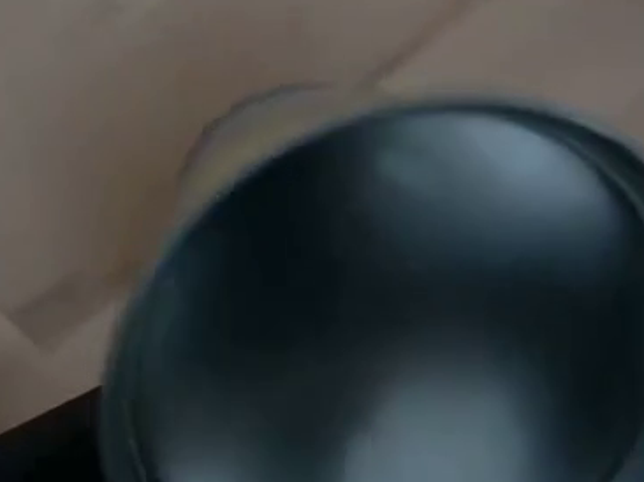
### How far would my fingertips travel in a straight line to get to the can?
A: 0.039 metres
B: 0.022 metres
A: 0.039 metres

